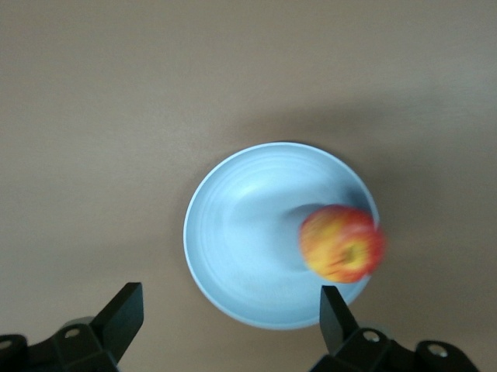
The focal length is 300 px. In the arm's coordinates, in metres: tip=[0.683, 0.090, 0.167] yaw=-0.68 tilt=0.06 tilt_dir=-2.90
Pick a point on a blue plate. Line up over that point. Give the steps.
Blue plate: pixel (249, 207)
Spot straight below the gripper: (247, 226)
Error right in the image ≈ 0.003 m
Error up in the image ≈ 0.020 m
Image right, in the arm's axes = (cos(yaw), sin(yaw)) = (cos(-0.68), sin(-0.68)) = (0.778, -0.629)
Image up, in the arm's axes = (-sin(yaw), cos(yaw)) = (0.629, 0.778)
Move = error right × image right + error up × image up = 0.003 × (0.778, -0.629) + 0.020 × (0.629, 0.778) = (0.015, 0.014) m
New position = tip + move = (0.683, 0.090) + (0.015, 0.014) = (0.698, 0.104) m
Distance to move = √(0.015² + 0.014²) = 0.021 m
Lined up before moving (within 0.02 m)? 0.021 ≥ 0.02, so no
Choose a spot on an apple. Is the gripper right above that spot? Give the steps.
Apple: pixel (340, 239)
Spot straight below the gripper: (247, 226)
Error right in the image ≈ 0.084 m
Error up in the image ≈ 0.002 m
Image right, in the arm's axes = (cos(yaw), sin(yaw)) = (cos(-0.68), sin(-0.68)) = (0.778, -0.629)
Image up, in the arm's axes = (-sin(yaw), cos(yaw)) = (0.629, 0.778)
Move = error right × image right + error up × image up = 0.084 × (0.778, -0.629) + 0.002 × (0.629, 0.778) = (0.067, -0.051) m
New position = tip + move = (0.683, 0.090) + (0.067, -0.051) = (0.750, 0.039) m
Distance to move = √(0.067² + (-0.051)²) = 0.084 m
Lined up (within 0.02 m)? 0.084 ≥ 0.02, so no
